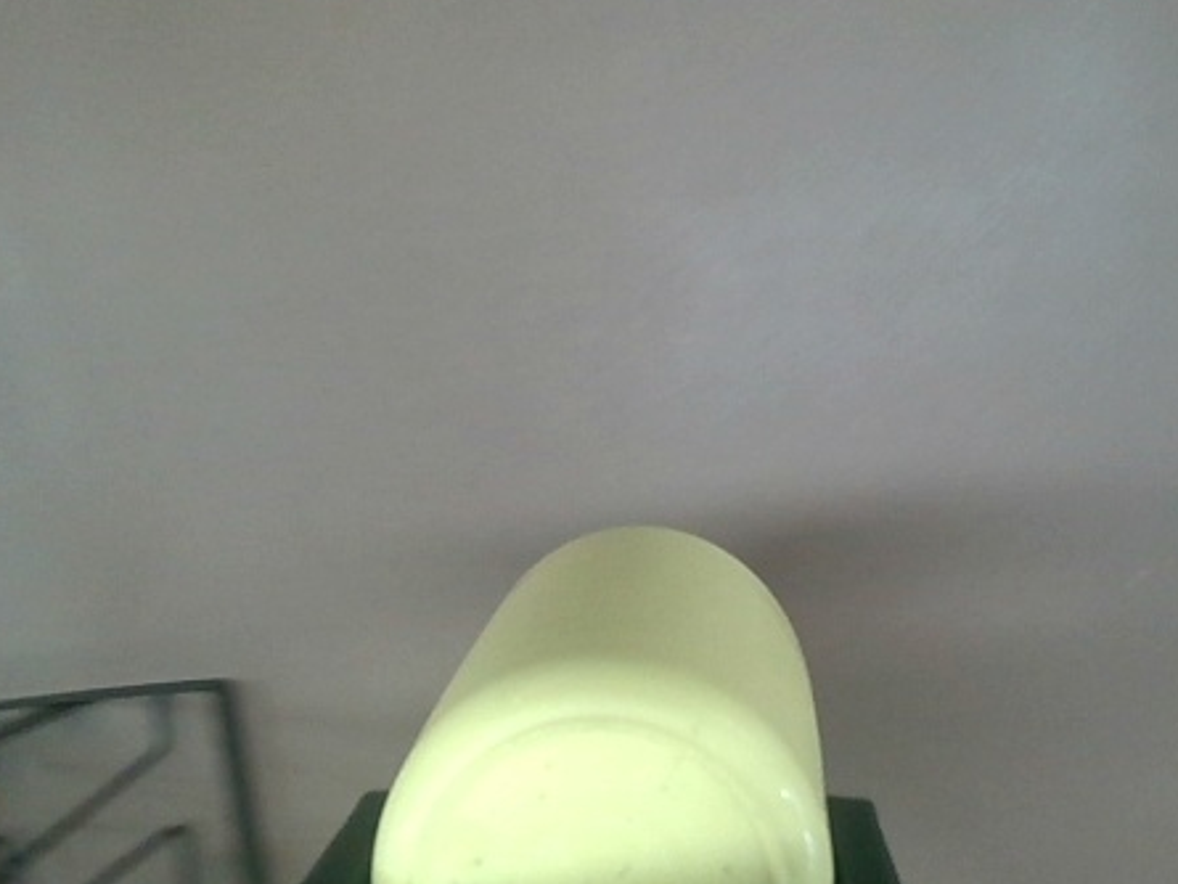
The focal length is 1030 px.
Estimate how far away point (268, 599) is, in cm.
38.8
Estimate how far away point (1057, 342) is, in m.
0.34
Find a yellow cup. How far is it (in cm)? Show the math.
Location: (607, 858)
Edge pixels: (385, 815), (824, 815)
Size in the image = 824 - 385 = 439 px
Actual size ≈ 5.2 cm
Depth = focal length × actual size / size in the image = 1030 × 5.2 / 439 = 12.2 cm
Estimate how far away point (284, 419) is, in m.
0.38
